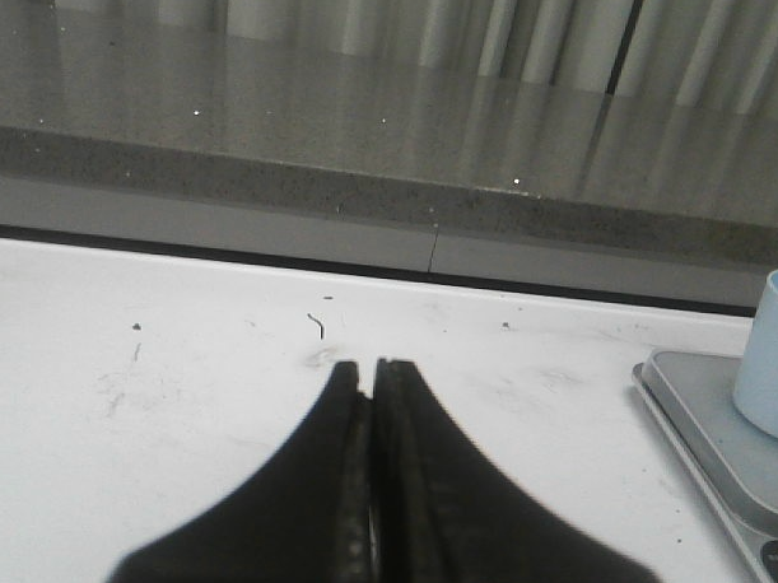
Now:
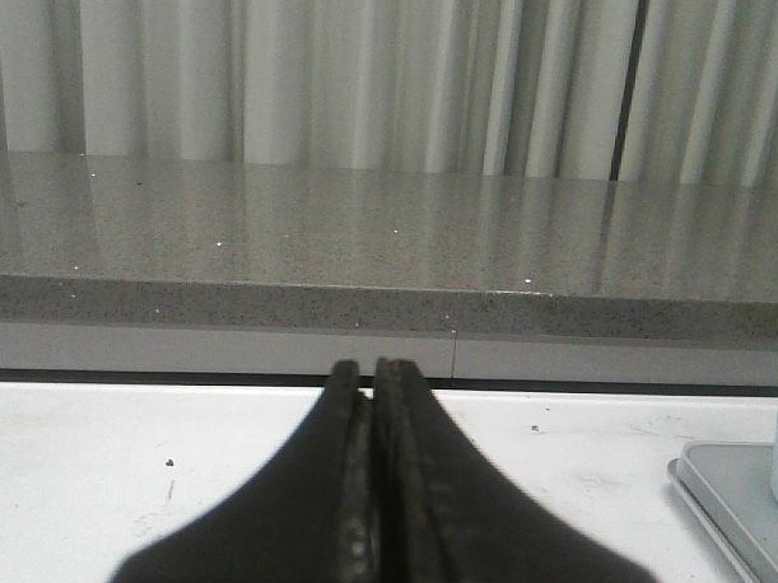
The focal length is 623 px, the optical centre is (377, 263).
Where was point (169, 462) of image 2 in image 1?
[136, 326]
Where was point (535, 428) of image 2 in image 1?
[506, 325]
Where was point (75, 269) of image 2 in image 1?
[40, 122]
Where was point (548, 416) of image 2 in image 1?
[520, 316]
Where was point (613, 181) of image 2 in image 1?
[609, 94]
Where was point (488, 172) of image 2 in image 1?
[483, 73]
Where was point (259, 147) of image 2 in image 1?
[243, 19]
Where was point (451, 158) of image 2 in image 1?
[446, 53]
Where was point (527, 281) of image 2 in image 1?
[515, 182]
